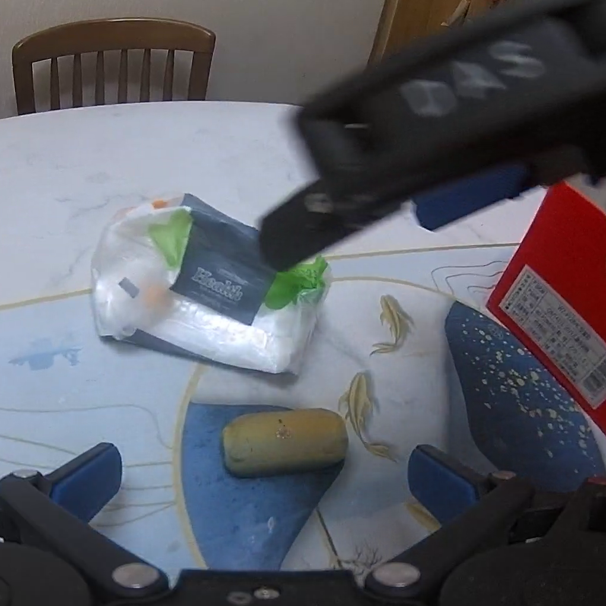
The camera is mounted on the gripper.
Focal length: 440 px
To grab the white plastic pack, should the gripper move toward the left or right side of the image?
Options: right | left

left

Poking the white plastic pack so it moves away from the image's vertical centre line: right or left side?
Options: right | left

right

